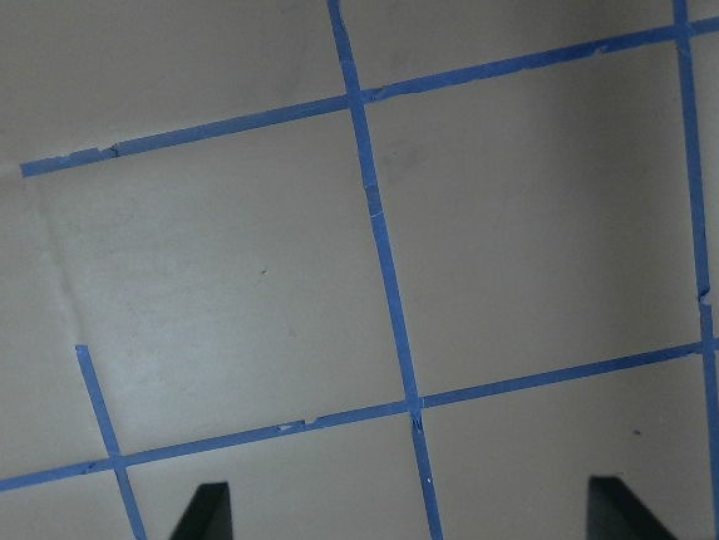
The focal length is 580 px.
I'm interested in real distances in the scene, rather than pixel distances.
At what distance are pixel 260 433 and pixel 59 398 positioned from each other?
0.524 ft

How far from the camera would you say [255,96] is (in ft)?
1.361

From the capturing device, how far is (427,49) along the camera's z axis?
0.409m

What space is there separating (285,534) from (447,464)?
0.148m

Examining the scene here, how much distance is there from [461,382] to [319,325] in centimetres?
12.1

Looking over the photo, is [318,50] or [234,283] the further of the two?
[234,283]

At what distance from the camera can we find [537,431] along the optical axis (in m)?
0.466

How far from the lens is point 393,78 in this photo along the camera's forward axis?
16.26 inches

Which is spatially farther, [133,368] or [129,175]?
[133,368]

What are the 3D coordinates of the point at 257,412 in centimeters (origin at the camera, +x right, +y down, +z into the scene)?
(-8.1, 11.3, 46.1)

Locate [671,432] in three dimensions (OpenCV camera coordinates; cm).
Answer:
(25.5, 13.3, 46.8)

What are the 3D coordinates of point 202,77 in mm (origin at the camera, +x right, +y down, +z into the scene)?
(-111, -136, 412)

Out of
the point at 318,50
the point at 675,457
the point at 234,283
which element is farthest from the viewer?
the point at 675,457

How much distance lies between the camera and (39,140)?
0.420 meters

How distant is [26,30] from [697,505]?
0.636m

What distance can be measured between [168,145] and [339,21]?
149 mm

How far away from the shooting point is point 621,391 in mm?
460

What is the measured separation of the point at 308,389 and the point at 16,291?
9.16 inches

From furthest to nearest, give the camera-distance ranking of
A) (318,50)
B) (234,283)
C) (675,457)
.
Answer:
(675,457) > (234,283) > (318,50)

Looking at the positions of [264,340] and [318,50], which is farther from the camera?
[264,340]

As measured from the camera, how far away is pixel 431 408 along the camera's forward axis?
1.515ft

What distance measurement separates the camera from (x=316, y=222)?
1.418ft

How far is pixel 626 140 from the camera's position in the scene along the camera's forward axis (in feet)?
1.387
